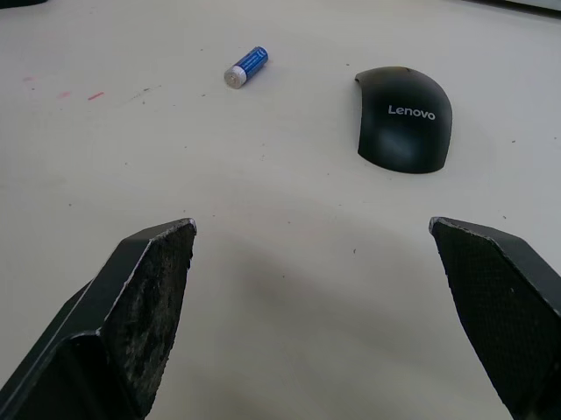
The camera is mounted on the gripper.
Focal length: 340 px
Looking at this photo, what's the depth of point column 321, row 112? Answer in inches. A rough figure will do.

~9 in

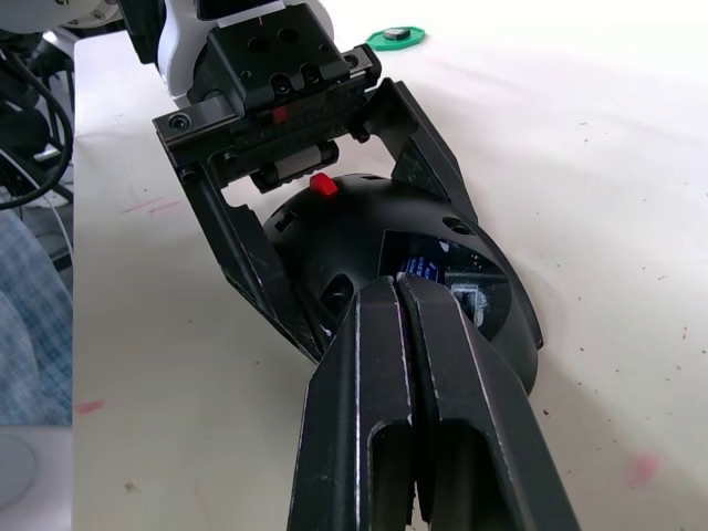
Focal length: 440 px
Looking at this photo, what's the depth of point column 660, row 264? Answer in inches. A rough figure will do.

~6 in

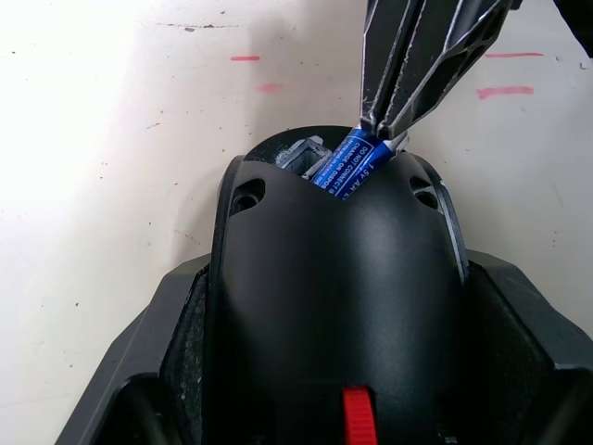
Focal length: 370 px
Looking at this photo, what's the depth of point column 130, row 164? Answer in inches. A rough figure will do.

~5 in

